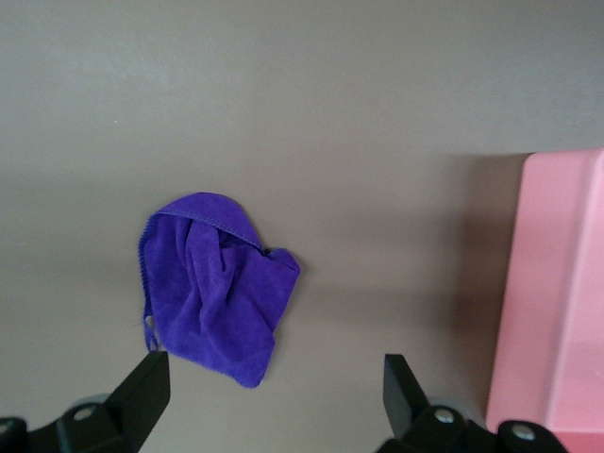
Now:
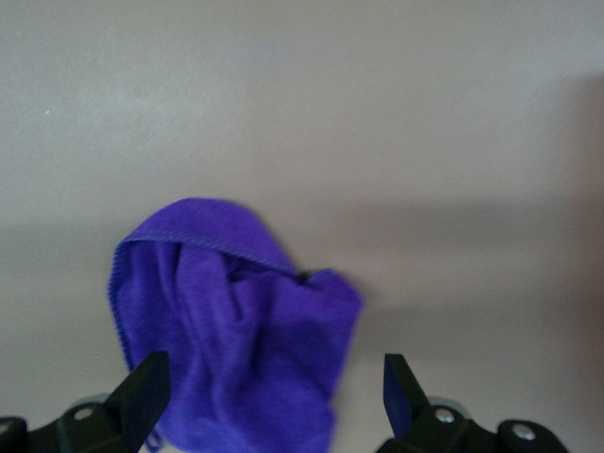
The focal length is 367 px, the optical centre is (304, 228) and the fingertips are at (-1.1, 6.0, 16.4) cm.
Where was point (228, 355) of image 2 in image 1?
[214, 291]
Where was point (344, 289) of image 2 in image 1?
[291, 262]
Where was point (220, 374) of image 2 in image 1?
[207, 301]
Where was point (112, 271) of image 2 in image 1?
[144, 230]
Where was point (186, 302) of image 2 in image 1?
[191, 256]
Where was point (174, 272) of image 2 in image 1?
[185, 236]
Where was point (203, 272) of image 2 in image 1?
[204, 239]
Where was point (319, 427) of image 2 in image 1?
[264, 345]
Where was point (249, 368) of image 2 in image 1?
[225, 302]
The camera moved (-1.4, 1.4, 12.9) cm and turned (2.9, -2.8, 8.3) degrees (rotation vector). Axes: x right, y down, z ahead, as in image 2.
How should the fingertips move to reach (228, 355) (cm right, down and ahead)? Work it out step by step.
Same point in image 1: (214, 291)
Lens distortion: small
Corrected for the turn = (214, 291) rotated by (-2.9, 2.8, -8.3) degrees = (243, 321)
Parallax in y = 321 - 355 = -34 px
Pixels from centre = 321 - 228 = 93 px
Depth = (focal length * move down - pixels from centre * move ahead) / parallax = (367 * 1.4 - 93 * 12.9) / (-34) = (513.8 - 1199.7) / (-34) = -685.9 / (-34) = 20.2 cm
Right of the camera = (x - centre x) * depth / focal length = (228 - 304) * 20.2 / 367 = -4.2 cm
Down from the camera = (y - centre y) * depth / focal length = (355 - 228) * 20.2 / 367 = 7.0 cm
From the fingertips = (right, down, depth) - fingertips = (-4.2, 7.0, 20.2) - (-1.1, 6.0, 16.4) = (-3.1, 1.0, 3.8) cm
Between the fingers? no
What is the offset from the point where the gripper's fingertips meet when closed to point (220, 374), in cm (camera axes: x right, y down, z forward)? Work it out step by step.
Same point in image 1: (207, 301)
Lens distortion: small
Corrected for the turn = (207, 301) rotated by (-2.9, 2.8, -8.3) degrees = (238, 332)
Parallax in y = 332 - 374 = -42 px
Pixels from centre = 332 - 228 = 104 px
Depth = (focal length * move down - pixels from centre * move ahead) / parallax = (367 * 1.4 - 104 * 12.9) / (-42) = (513.8 - 1341.6) / (-42) = -827.8 / (-42) = 19.7 cm
Right of the camera = (x - centre x) * depth / focal length = (220 - 304) * 19.7 / 367 = -4.5 cm
Down from the camera = (y - centre y) * depth / focal length = (374 - 228) * 19.7 / 367 = 7.8 cm
From the fingertips = (right, down, depth) - fingertips = (-4.5, 7.8, 19.7) - (-1.1, 6.0, 16.4) = (-3.4, 1.8, 3.3) cm
Between the fingers? no
